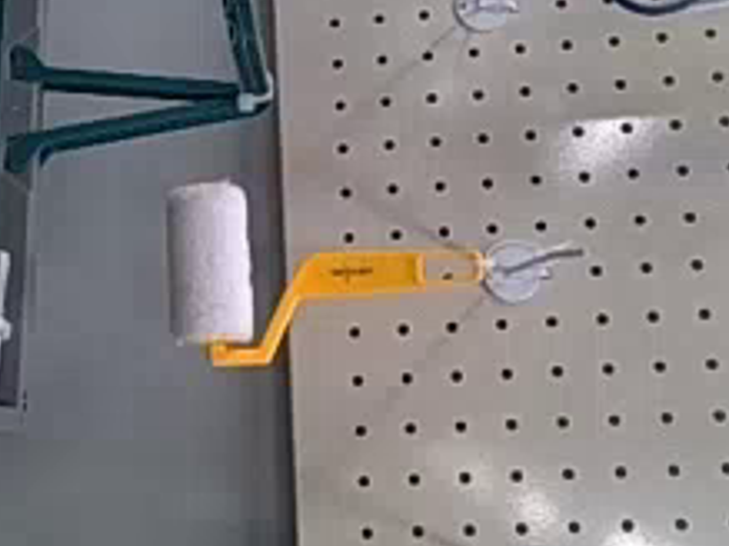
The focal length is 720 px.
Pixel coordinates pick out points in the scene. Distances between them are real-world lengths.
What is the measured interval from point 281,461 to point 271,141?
8.29 inches

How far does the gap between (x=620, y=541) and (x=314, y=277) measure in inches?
9.03

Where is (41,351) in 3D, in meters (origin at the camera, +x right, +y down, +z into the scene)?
(-0.216, 0.053, 0.457)

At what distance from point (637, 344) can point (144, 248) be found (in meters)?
0.310

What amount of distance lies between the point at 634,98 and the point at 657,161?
0.042 m

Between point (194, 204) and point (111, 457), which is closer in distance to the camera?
point (194, 204)

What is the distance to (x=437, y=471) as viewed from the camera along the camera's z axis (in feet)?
1.404

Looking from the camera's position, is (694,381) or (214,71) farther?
(214,71)

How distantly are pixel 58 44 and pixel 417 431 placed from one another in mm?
367

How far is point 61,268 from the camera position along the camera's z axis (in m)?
0.467

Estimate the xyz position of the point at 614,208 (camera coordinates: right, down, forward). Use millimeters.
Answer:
(147, -39, 457)

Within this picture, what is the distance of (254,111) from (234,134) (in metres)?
0.166

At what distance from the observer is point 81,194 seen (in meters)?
0.476

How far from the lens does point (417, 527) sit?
426 mm

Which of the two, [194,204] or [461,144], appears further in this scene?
[461,144]

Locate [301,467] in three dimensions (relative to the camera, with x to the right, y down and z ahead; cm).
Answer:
(-3.9, 11.5, 42.5)

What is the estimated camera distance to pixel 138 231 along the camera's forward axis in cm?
47.3

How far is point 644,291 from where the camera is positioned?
1.476 feet

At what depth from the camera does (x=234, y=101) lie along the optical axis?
32.2cm

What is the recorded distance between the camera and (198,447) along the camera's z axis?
45.1 centimetres

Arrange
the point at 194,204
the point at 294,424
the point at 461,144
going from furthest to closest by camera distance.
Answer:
1. the point at 461,144
2. the point at 294,424
3. the point at 194,204

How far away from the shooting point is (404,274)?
37.0 cm

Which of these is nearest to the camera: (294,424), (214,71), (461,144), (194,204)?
(194,204)
